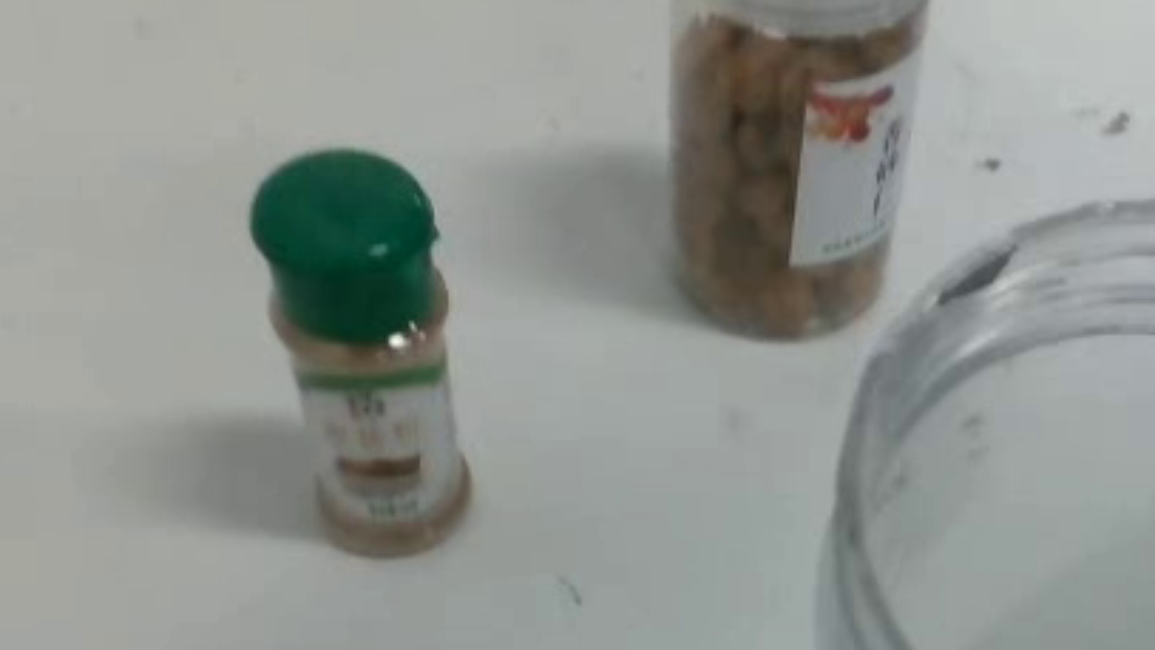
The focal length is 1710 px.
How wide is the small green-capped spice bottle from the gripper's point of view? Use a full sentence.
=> The small green-capped spice bottle is approximately 3.3 cm in width.
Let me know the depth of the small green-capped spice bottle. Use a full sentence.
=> Looking through the camera, the small green-capped spice bottle is about 35.1 cm away.
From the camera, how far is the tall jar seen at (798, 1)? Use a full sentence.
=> The photo places the tall jar seen at (798, 1) at a depth of 39.0 cm.
